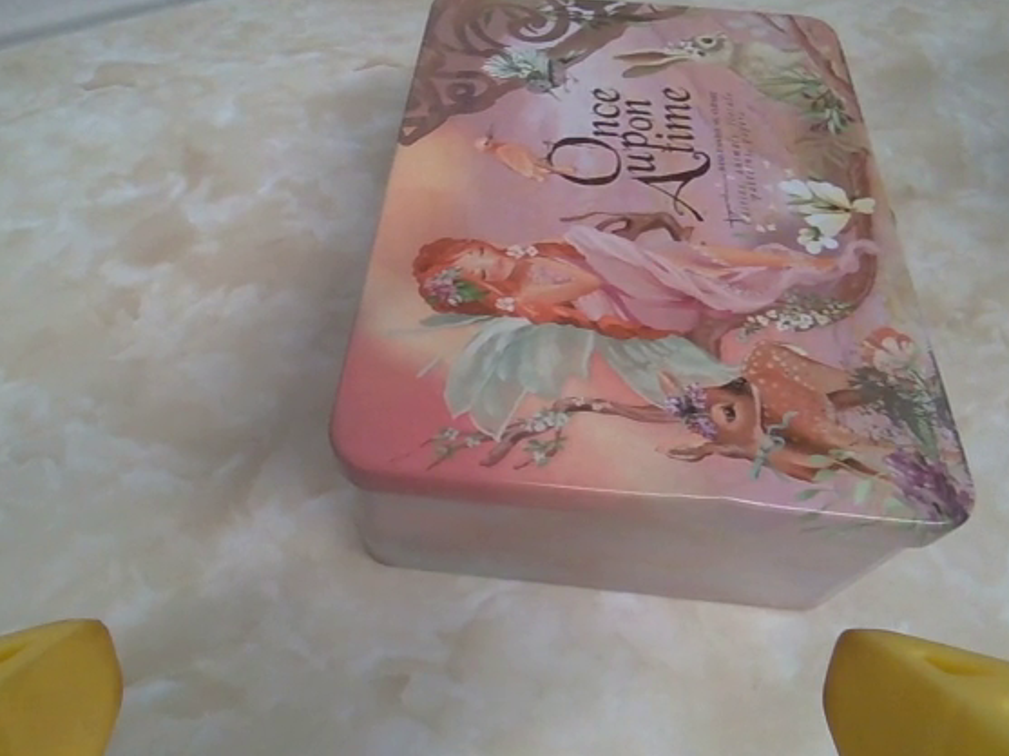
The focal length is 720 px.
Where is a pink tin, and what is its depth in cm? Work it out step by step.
Pixel: (642, 368)
Endpoints: (370, 267), (921, 325)
Span in pixels = √((921 - 370)² + (325 - 267)²) = 554 px
Real span ≈ 17.5 cm
Distance = focal length × real span / span in pixels = 720 × 17.5 / 554 = 22.7 cm
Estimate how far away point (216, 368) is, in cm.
30.9
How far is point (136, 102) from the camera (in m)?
0.41
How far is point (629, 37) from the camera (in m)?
0.30
